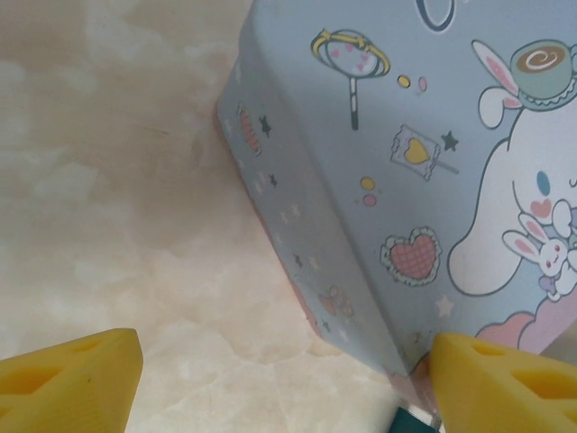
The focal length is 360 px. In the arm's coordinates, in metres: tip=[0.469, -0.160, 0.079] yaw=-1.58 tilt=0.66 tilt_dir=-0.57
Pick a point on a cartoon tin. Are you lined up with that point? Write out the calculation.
Cartoon tin: pixel (361, 180)
Going straight down, the gripper lands at: (229, 311)
Gap right in the image ≈ 0.016 m
Gap up in the image ≈ 0.044 m
Image right, in the arm's axes = (cos(yaw), sin(yaw)) = (cos(-1.58), sin(-1.58)) = (-0.009, -1.000)
Image up, in the arm's axes = (-sin(yaw), cos(yaw)) = (1.000, -0.009)
Move = gap right × image right + gap up × image up = 0.016 × (-0.009, -1.000) + 0.044 × (1.000, -0.009) = (0.044, -0.016) m
Target = tip + move = (0.469, -0.160) + (0.044, -0.016) = (0.513, -0.176) m
Distance to move = √(0.044² + (-0.016)²) = 0.047 m
Lined up (within 0.02 m)? 0.047 ≥ 0.02, so no
